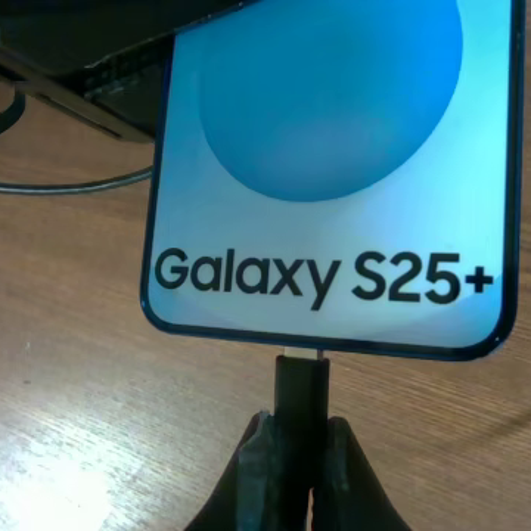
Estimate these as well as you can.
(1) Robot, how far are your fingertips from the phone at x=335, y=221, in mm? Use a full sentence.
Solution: The gap between the jaw tips and the phone at x=335, y=221 is about 43 millimeters.
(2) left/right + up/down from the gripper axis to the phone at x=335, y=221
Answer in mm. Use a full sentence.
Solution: Move the gripper 5 millimeters to the right and 41 millimeters up.
